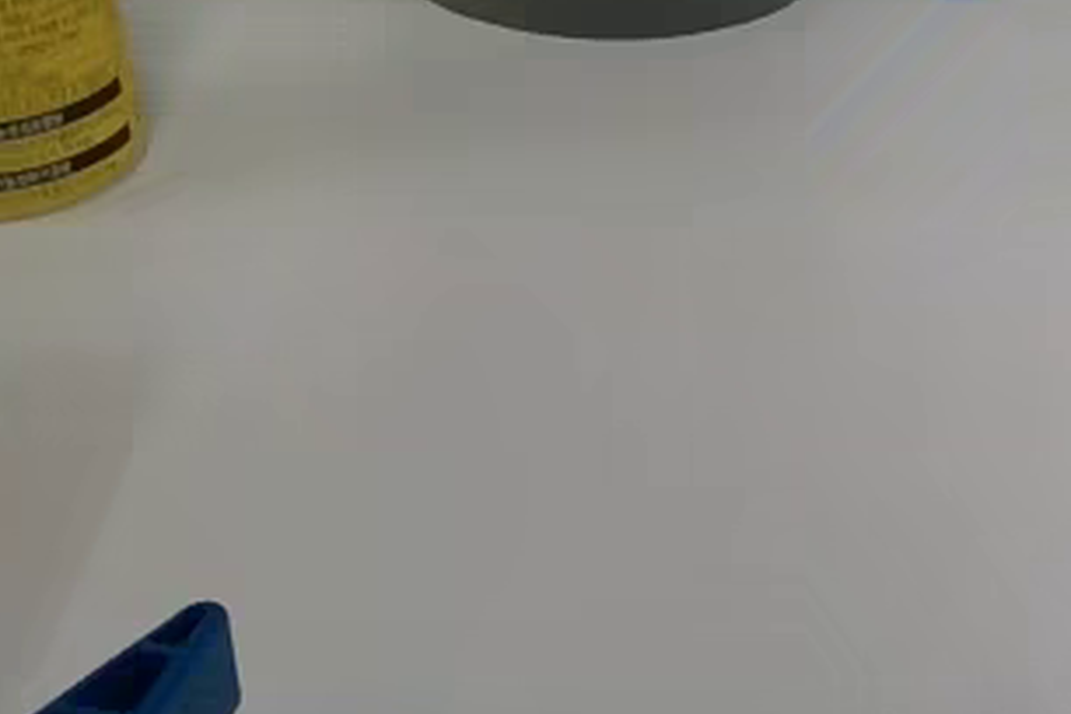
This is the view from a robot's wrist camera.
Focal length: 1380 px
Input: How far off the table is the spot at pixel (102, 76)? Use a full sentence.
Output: The spot at pixel (102, 76) is 3.1 centimetres above the table.
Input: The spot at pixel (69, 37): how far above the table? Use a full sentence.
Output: Relative to the table, the height of the spot at pixel (69, 37) is 4.4 centimetres.
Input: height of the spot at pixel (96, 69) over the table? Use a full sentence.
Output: Relative to the table, the height of the spot at pixel (96, 69) is 3.3 centimetres.
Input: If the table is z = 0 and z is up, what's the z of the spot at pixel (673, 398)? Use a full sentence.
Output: Measured up from the table, the spot at pixel (673, 398) is at 0.0 centimetres.
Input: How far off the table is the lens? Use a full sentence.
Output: The camera is 19.1 centimetres above the table.
